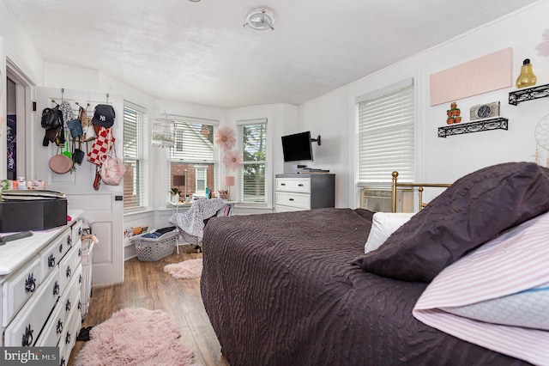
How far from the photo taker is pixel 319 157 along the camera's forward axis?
462cm

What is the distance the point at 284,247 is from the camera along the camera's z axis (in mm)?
1254

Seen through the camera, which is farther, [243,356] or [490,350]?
[243,356]

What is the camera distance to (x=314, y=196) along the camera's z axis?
3.92 meters

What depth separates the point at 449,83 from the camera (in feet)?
9.20

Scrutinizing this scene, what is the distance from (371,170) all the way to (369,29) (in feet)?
5.76

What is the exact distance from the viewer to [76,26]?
248 cm

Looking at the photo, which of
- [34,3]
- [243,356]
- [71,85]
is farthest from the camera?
[71,85]

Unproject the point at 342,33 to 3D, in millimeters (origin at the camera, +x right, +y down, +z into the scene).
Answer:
(625, -1373, 2611)

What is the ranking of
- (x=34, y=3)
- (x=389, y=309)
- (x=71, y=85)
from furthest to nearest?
1. (x=71, y=85)
2. (x=34, y=3)
3. (x=389, y=309)

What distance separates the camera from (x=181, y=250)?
4504 millimetres

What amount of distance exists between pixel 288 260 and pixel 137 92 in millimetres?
4125

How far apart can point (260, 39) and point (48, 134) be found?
2.26 m

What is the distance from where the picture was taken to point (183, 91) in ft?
14.1

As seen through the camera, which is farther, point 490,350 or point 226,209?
point 226,209

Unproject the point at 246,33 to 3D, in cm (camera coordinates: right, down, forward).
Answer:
(-26, -137, 262)

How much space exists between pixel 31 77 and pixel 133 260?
2.49 meters

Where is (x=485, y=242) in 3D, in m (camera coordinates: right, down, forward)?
(0.51, 0.15, 0.70)

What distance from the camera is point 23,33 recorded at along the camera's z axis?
255 centimetres

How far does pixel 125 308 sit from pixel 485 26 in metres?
3.99

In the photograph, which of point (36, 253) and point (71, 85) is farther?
point (71, 85)

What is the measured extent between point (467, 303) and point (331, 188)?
359 cm

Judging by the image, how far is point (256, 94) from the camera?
4.45m
